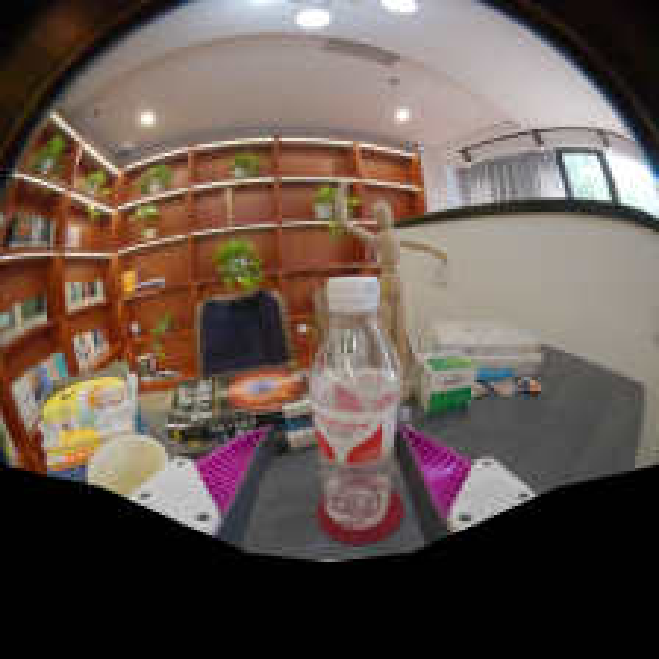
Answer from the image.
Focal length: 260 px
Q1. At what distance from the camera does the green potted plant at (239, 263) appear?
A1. 194.9 cm.

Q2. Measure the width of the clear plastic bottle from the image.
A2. 5.2 cm.

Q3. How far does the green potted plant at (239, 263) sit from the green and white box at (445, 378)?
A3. 193.4 cm.

